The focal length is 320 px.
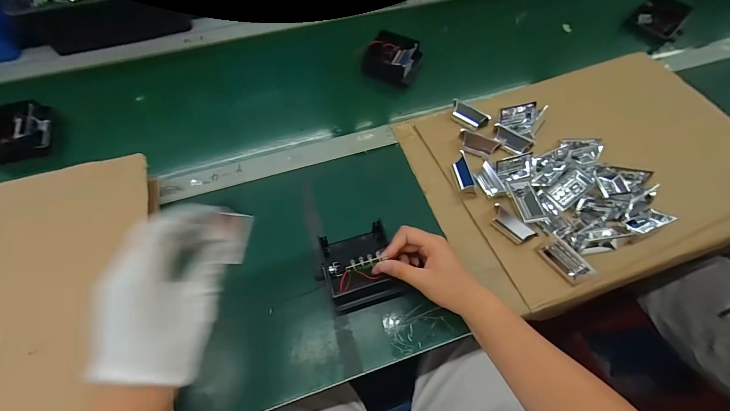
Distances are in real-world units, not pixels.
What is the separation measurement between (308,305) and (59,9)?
658 millimetres

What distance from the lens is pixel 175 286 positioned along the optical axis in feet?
0.772

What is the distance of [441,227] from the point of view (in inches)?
17.99

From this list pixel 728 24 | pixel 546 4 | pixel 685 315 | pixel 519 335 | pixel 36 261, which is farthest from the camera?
pixel 728 24

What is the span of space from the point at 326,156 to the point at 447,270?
270 millimetres

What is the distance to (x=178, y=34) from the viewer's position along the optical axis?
65.5 cm

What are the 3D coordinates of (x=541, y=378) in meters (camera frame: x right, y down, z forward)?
(0.187, 0.183, 0.343)

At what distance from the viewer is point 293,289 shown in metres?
0.485

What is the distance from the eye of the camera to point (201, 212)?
0.253m

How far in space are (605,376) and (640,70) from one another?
0.889m

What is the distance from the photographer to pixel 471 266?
431 millimetres

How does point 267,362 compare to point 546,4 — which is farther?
point 546,4

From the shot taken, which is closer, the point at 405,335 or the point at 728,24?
the point at 405,335

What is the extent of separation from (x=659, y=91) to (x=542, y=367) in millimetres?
637

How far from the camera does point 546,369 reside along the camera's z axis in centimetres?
34.2

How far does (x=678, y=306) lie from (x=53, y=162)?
1222 mm

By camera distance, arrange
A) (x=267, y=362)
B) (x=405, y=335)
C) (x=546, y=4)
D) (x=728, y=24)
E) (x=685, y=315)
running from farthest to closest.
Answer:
(x=728, y=24), (x=546, y=4), (x=685, y=315), (x=267, y=362), (x=405, y=335)

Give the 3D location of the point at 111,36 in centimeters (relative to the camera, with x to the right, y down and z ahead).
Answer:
(-48.5, -32.4, 62.0)

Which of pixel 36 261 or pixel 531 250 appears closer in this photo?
pixel 531 250

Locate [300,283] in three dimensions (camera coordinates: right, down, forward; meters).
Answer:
(-0.098, 0.118, 0.492)

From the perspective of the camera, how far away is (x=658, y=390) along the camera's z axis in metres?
0.872

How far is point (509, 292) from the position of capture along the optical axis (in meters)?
0.413

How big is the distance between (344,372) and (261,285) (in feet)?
0.574
